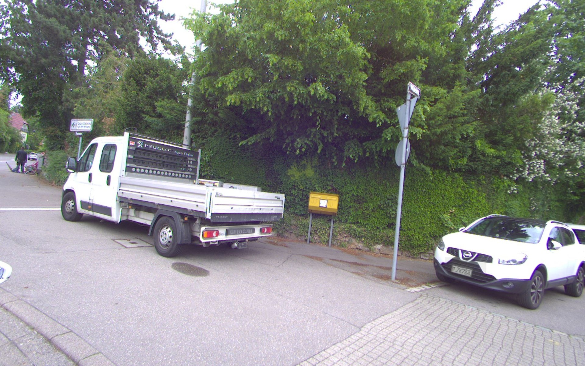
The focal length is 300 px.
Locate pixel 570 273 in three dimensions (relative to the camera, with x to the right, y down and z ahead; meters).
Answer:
(5.84, 1.67, 6.35)

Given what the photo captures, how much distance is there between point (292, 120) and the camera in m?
8.35

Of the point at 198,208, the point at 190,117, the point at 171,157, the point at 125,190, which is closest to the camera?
the point at 198,208

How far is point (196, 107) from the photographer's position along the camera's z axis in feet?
32.6

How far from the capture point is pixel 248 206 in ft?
18.1

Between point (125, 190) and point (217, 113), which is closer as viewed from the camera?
point (125, 190)

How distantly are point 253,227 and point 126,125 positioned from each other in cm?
829

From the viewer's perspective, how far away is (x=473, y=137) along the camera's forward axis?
28.1ft

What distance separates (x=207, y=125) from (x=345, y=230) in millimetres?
6601

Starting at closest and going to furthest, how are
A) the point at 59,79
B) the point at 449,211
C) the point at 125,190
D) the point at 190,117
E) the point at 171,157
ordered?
1. the point at 125,190
2. the point at 171,157
3. the point at 449,211
4. the point at 190,117
5. the point at 59,79

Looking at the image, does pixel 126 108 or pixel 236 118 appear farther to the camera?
pixel 126 108

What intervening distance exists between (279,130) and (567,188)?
11.1 metres

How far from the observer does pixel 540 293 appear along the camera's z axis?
17.9 feet

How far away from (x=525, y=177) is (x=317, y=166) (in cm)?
696

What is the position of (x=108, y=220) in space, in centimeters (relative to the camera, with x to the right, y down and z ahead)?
(-407, 61, 660)

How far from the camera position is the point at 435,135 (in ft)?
25.2

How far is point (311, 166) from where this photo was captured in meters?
9.01

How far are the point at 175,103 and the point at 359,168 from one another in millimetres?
6566

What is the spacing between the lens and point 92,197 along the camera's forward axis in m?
6.95

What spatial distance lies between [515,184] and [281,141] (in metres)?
7.63

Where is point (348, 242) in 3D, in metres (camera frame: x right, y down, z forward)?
(1.64, 1.50, 9.07)

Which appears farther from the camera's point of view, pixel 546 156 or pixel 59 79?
pixel 59 79

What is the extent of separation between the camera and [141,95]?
10198mm
